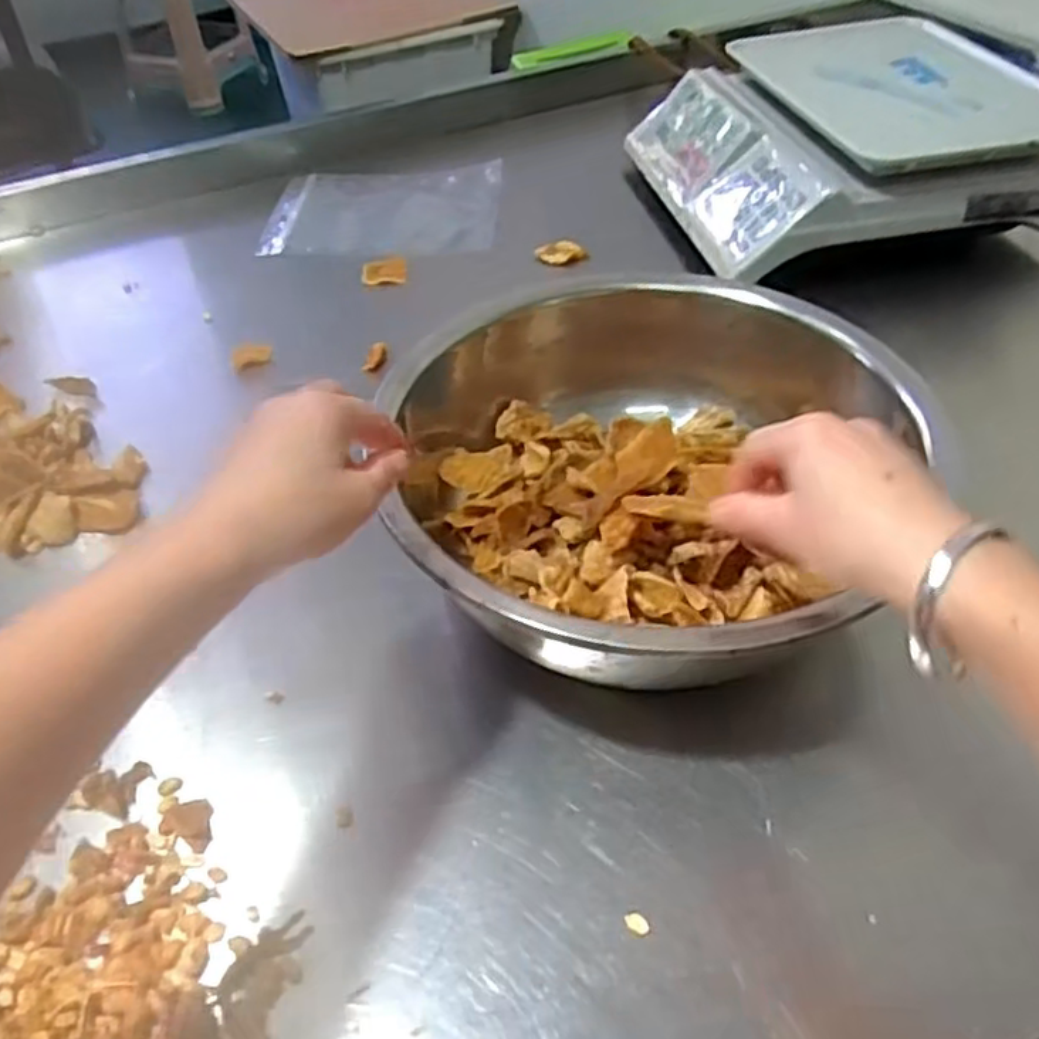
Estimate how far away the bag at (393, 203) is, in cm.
98.8
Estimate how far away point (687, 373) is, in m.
0.518
